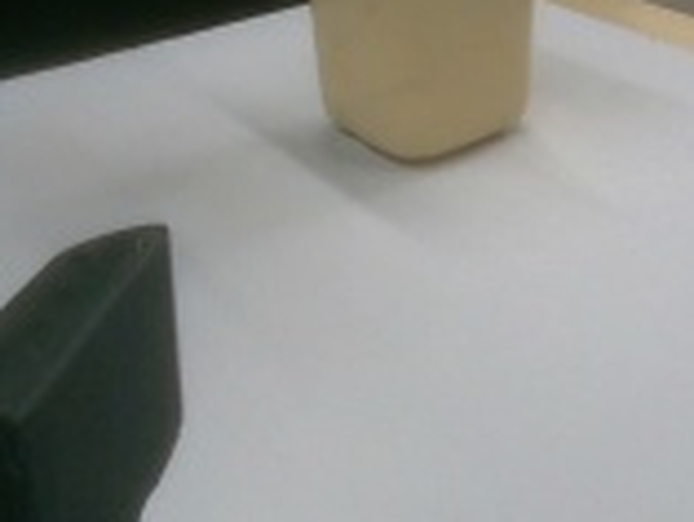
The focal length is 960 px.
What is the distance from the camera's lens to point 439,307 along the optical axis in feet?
1.144

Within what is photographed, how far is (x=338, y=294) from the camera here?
0.361 m

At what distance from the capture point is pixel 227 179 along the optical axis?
443 millimetres

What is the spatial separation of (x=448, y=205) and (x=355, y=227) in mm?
42

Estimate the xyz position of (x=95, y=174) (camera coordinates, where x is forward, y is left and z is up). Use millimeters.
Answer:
(455, 117, 41)

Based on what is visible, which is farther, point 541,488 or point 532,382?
point 532,382

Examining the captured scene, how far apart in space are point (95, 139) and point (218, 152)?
0.226 feet

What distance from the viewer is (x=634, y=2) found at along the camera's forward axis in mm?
660

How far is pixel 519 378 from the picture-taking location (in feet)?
1.026

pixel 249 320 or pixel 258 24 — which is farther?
pixel 258 24

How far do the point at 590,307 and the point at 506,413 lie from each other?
0.213ft

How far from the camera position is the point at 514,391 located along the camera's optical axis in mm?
307

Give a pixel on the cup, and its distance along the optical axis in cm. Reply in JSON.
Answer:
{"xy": [422, 15], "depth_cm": 39.9}

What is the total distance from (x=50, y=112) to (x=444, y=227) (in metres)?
0.245

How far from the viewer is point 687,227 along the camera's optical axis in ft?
1.245

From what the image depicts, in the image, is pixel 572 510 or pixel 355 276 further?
pixel 355 276

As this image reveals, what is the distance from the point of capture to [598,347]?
0.322 m

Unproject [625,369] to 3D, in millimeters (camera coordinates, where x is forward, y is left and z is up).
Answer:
(311, -91, -35)
